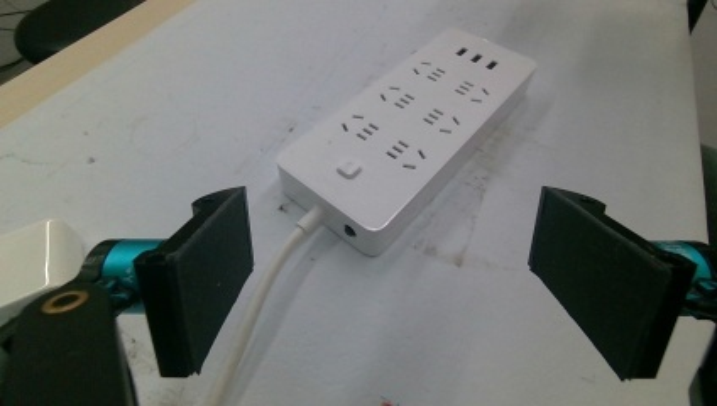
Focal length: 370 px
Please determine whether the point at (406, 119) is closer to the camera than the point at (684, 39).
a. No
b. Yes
b

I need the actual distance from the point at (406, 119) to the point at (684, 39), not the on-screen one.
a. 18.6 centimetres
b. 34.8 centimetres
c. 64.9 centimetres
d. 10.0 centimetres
b

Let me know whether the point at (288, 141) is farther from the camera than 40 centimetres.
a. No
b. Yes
a

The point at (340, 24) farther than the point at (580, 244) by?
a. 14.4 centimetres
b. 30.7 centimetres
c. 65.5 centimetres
b

